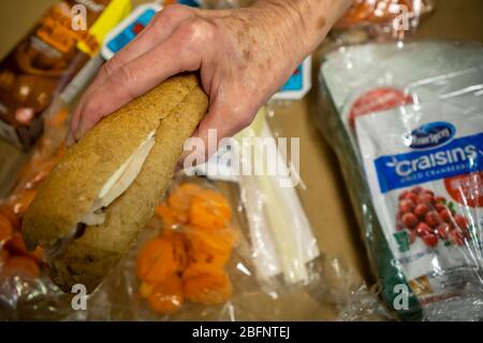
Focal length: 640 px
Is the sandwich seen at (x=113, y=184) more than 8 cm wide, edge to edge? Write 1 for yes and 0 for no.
0
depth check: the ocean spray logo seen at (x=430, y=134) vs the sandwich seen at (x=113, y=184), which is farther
the ocean spray logo
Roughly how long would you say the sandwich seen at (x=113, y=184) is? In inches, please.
5.5 in
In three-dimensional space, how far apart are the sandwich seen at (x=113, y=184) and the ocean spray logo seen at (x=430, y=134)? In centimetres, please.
26.1 cm
